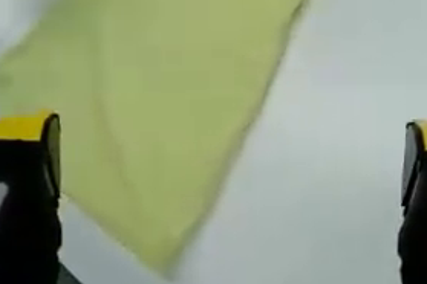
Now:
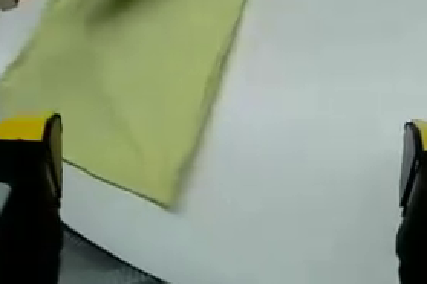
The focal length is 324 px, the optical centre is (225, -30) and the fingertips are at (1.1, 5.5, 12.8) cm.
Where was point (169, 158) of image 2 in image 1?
[174, 224]
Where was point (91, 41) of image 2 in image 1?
[101, 40]
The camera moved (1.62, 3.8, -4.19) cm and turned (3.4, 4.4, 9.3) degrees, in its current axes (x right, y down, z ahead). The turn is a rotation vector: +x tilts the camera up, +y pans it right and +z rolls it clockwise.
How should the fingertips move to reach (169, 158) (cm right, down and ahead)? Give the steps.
In image 1: (174, 224)
Lens distortion: too large to triangulate
Depth by eye ≈ 16.5 cm
Right of the camera ≈ -3.3 cm
Down from the camera ≈ 11.0 cm
Offset = (right, down, depth) - fingertips = (-3.3, 11.0, 16.5) - (1.1, 5.5, 12.8) = (-4.4, 5.5, 3.7) cm
If I closed now, would that point be between the fingertips? no
